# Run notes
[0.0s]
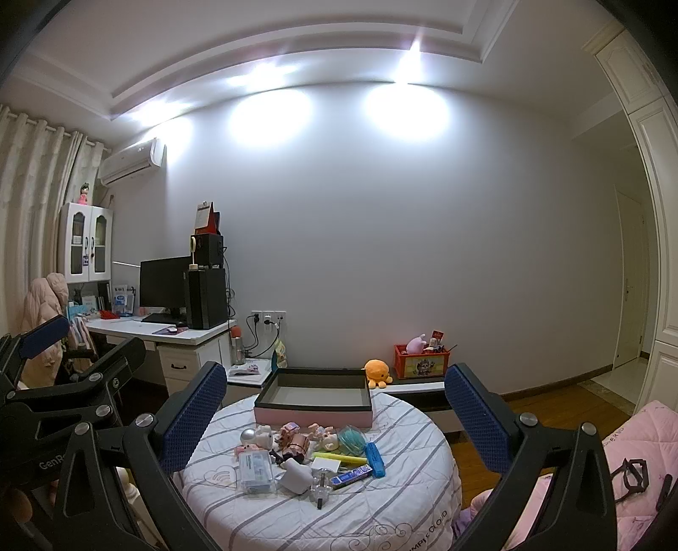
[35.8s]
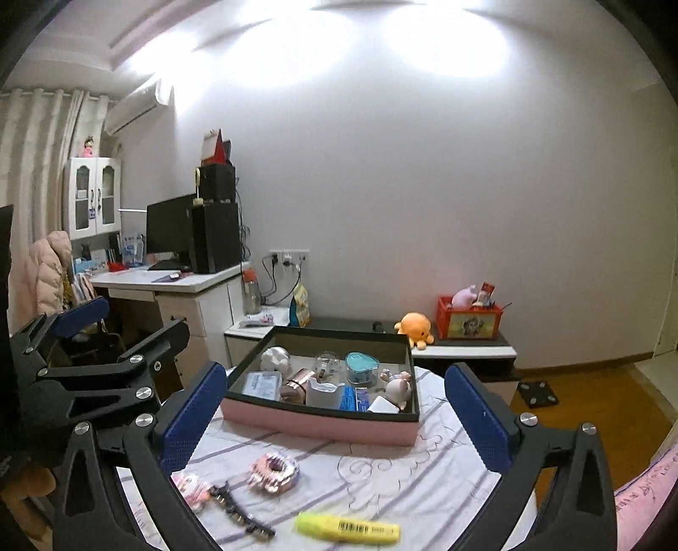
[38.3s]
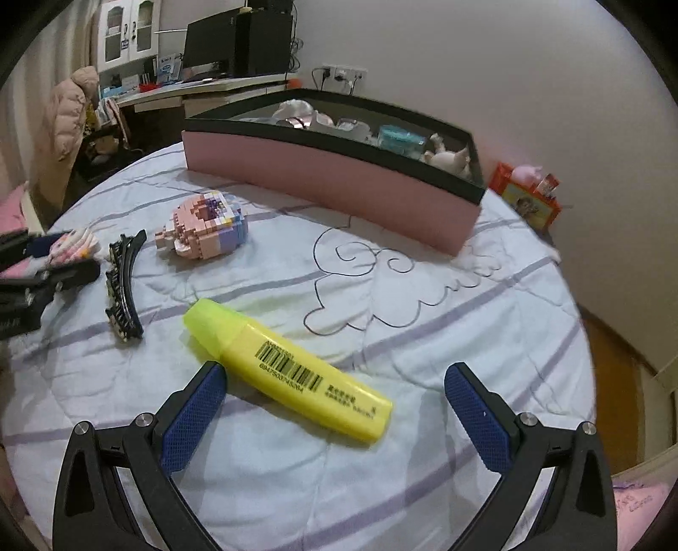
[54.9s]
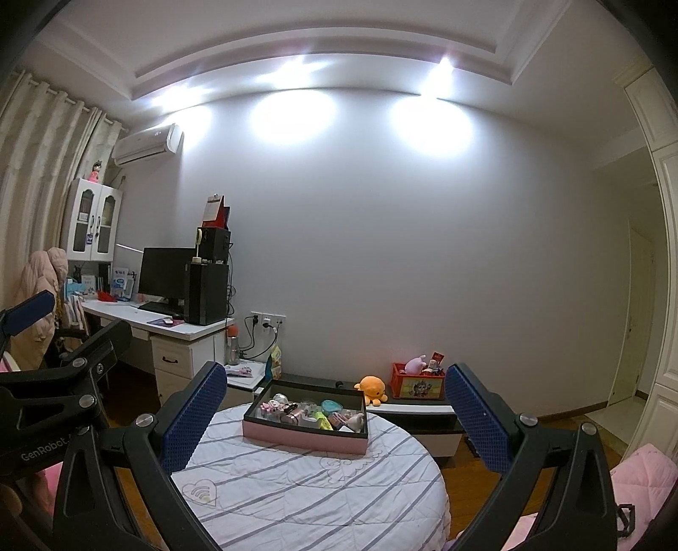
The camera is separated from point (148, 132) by 1.59 m.
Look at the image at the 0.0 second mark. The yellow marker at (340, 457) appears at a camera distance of 0.42 m.
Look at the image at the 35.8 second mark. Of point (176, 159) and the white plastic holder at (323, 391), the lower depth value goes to the white plastic holder at (323, 391).
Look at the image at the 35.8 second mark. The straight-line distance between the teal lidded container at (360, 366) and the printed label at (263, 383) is 0.16 m.
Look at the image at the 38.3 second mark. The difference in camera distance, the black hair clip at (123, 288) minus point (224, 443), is 0.03 m.
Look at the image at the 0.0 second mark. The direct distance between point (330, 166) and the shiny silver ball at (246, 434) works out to 1.67 m.
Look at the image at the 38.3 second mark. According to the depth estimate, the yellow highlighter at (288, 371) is 0.10 m from the camera.
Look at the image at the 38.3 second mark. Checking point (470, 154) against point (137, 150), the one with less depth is point (470, 154).
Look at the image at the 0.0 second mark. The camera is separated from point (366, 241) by 1.68 m.
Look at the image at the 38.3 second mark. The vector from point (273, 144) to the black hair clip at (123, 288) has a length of 0.15 m.
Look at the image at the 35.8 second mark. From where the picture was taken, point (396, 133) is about 1.19 m away.
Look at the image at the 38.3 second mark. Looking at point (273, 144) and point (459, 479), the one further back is point (273, 144).
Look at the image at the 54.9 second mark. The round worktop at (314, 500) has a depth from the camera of 0.34 m.
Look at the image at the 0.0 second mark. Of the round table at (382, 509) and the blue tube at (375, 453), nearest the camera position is the round table.
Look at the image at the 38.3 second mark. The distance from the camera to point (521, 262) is 0.19 m.
